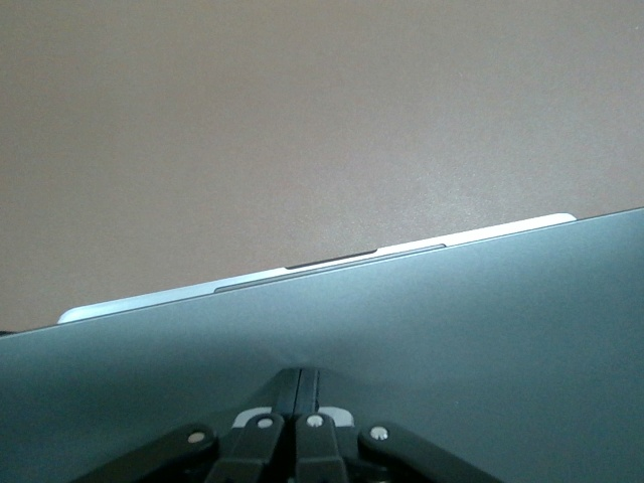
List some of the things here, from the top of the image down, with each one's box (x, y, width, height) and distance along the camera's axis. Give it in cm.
1. dark gray panel: [0, 210, 644, 272]; 15.3 cm
2. silver laptop: [58, 213, 518, 111]; 21.2 cm

